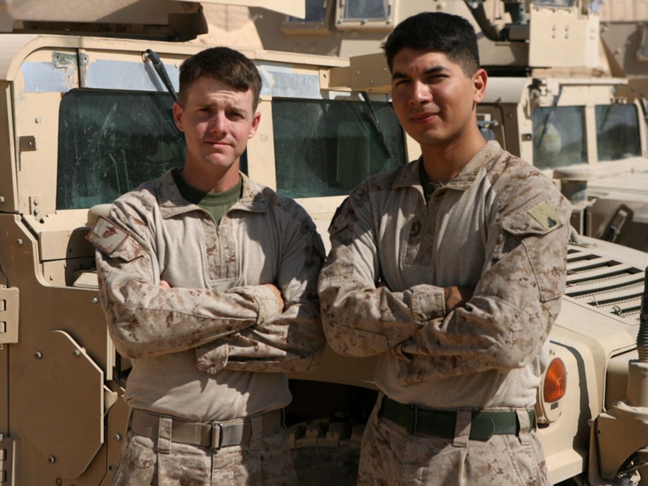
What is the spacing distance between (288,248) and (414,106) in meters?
0.54

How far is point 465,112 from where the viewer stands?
259 cm

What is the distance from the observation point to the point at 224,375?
2652 mm

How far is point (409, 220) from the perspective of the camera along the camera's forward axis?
262 cm

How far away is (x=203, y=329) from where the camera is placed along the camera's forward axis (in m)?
2.56

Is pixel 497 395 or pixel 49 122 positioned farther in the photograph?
pixel 49 122

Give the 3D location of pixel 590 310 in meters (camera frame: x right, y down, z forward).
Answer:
(0.90, 0.23, 3.50)

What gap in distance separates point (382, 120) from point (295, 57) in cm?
60

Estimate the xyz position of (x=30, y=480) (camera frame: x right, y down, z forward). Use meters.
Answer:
(-0.94, 0.76, 3.32)

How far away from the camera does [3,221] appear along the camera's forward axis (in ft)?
10.6

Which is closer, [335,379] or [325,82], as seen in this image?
[335,379]

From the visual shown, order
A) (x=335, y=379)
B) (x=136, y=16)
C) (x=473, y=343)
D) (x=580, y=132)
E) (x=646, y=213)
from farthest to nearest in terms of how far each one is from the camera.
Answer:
(x=580, y=132) → (x=646, y=213) → (x=136, y=16) → (x=335, y=379) → (x=473, y=343)

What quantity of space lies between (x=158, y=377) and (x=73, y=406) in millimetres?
655

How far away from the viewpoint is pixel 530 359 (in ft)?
7.98

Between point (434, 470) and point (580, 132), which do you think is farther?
point (580, 132)

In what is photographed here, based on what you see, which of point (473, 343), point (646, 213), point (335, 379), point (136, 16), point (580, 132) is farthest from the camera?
point (580, 132)

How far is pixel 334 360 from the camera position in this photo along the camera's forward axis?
3041mm

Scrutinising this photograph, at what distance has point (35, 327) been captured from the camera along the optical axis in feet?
10.6

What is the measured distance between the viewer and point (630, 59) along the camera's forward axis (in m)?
11.5

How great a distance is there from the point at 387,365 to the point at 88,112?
1.44 metres

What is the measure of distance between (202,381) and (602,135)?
6.29 m

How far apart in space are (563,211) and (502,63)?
603cm

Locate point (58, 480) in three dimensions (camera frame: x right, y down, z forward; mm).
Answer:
(-832, 744, 3254)
